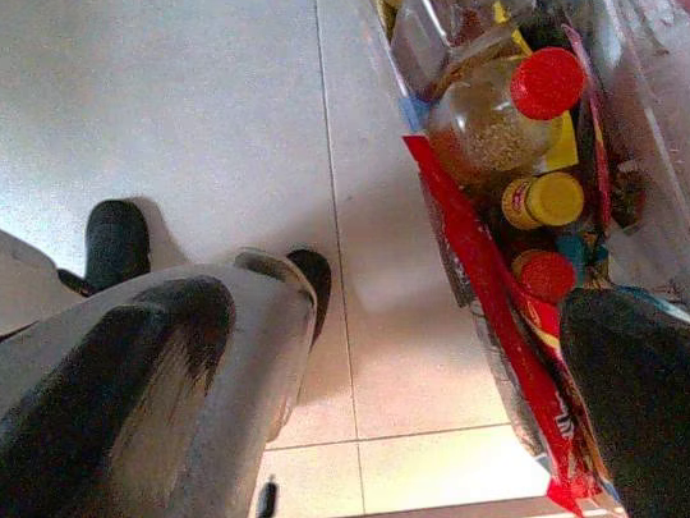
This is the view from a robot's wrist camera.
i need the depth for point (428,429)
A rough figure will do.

68 cm

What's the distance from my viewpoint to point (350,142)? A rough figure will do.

63 cm

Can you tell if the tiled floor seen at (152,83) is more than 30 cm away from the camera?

Yes

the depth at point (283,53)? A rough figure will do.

62 cm

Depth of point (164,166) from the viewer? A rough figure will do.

64 cm

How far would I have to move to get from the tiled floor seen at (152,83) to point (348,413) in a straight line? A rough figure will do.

48 cm

